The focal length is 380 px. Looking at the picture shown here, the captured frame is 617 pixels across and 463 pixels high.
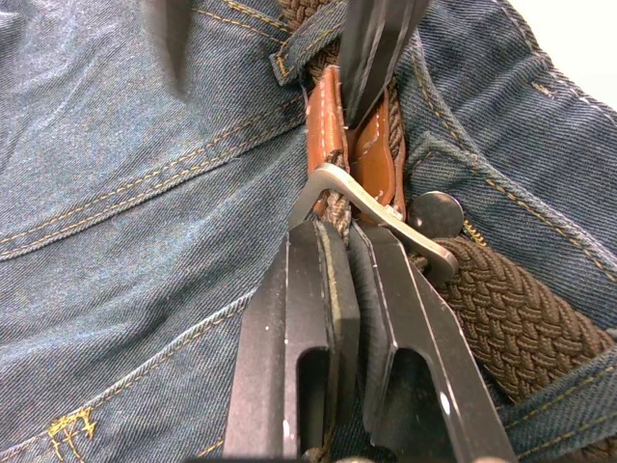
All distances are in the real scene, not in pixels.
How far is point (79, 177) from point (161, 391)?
0.334ft

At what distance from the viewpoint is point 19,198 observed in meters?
0.173

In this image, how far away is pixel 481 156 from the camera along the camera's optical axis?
0.102 meters

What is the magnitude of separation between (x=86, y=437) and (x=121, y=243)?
7.0 centimetres

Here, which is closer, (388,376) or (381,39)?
(388,376)

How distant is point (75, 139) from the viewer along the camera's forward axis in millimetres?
175

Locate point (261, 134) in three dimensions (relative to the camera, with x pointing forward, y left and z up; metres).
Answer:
(0.140, 0.017, 0.035)

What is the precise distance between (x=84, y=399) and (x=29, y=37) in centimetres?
18.6

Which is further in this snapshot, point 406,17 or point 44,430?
point 44,430

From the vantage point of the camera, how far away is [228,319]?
0.123 metres

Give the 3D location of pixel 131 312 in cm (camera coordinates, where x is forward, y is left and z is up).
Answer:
(13.9, 6.5, -3.0)

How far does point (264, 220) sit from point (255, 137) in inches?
1.28

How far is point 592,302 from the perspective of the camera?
0.088m

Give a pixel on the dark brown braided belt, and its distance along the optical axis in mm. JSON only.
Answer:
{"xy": [500, 313], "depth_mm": 86}

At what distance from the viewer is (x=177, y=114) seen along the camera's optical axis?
0.157 meters

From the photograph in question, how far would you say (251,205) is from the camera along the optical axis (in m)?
0.134

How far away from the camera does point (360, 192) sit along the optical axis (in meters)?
0.087

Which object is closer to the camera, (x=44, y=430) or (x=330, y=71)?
(x=330, y=71)
